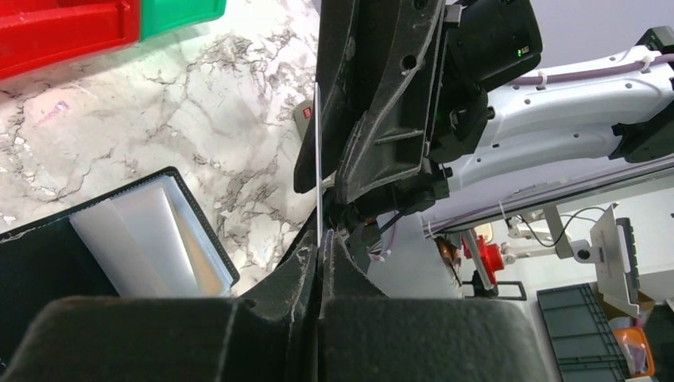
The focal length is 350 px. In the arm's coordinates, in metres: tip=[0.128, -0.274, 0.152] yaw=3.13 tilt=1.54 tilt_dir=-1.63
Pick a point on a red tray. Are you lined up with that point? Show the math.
Red tray: at (55, 31)
Where the gripper would land if it went straight down: (134, 302)
Offset right in the image: about -0.109 m
Offset up in the image: about 0.102 m
Image right, in the arm's axes = (cos(yaw), sin(yaw)) = (cos(3.13), sin(3.13)) = (-1.000, 0.012)
Image up, in the arm's axes = (-sin(yaw), cos(yaw)) = (-0.012, -1.000)
Move = offset right * image right + offset up * image up = -0.109 * (-1.000, 0.012) + 0.102 * (-0.012, -1.000) = (0.108, -0.103) m
Goal = tip + move = (0.128, -0.274) + (0.108, -0.103) = (0.236, -0.377) m
Length of the move = sqrt(0.108^2 + (-0.103)^2) = 0.149 m
Lined up (within 0.02 m)? 0.149 >= 0.02, so no
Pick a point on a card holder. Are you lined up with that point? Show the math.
Card holder: at (144, 219)
Where the gripper would land if it went straight down: (134, 302)
Offset right in the image: about -0.040 m (measured in the arm's xy plane; from this camera angle, the point appears right of the landing spot)
Offset up in the image: about 0.017 m
Image right, in the arm's axes = (cos(yaw), sin(yaw)) = (cos(3.13), sin(3.13)) = (-1.000, 0.012)
Image up, in the arm's axes = (-sin(yaw), cos(yaw)) = (-0.012, -1.000)
Move = offset right * image right + offset up * image up = -0.040 * (-1.000, 0.012) + 0.017 * (-0.012, -1.000) = (0.040, -0.017) m
Goal = tip + move = (0.128, -0.274) + (0.040, -0.017) = (0.168, -0.291) m
Length of the move = sqrt(0.040^2 + (-0.017)^2) = 0.043 m
Lined up (within 0.02 m)? 0.043 >= 0.02, so no
